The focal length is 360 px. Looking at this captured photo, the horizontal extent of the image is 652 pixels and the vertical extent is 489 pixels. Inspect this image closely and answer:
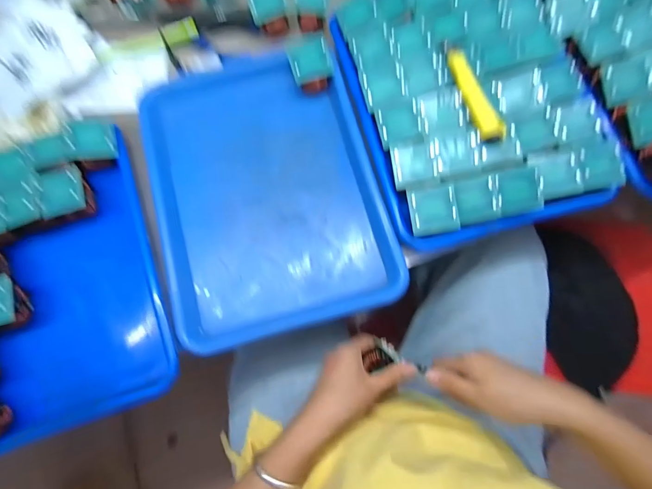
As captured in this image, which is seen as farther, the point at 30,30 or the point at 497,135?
the point at 30,30

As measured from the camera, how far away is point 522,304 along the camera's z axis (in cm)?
45.9

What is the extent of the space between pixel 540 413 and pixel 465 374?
2.58 inches

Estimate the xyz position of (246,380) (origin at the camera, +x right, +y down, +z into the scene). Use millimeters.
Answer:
(-112, 192, 514)

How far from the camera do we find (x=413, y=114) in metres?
0.392

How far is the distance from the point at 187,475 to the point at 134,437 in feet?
0.642

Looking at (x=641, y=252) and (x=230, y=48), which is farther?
(x=641, y=252)

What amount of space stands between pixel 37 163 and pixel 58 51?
16.4 cm

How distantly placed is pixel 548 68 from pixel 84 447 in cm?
141.0

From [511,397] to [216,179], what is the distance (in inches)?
15.22

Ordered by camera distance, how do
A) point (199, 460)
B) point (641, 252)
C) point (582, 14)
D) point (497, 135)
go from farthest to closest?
point (199, 460) > point (641, 252) > point (582, 14) > point (497, 135)

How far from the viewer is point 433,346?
1.737 feet

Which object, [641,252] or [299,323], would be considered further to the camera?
[641,252]

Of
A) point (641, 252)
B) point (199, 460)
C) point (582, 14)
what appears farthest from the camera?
point (199, 460)

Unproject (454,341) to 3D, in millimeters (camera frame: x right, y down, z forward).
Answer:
(178, 135, 507)

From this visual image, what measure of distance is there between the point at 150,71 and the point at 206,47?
8.1cm

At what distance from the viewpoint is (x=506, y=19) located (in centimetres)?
42.1

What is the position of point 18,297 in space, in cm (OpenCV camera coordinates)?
(-33.1, 5.8, 39.3)

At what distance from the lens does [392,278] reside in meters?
0.393

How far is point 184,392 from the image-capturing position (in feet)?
3.430

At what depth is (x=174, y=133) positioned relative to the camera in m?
0.446

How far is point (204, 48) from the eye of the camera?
0.482 metres

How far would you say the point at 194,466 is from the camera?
1027mm
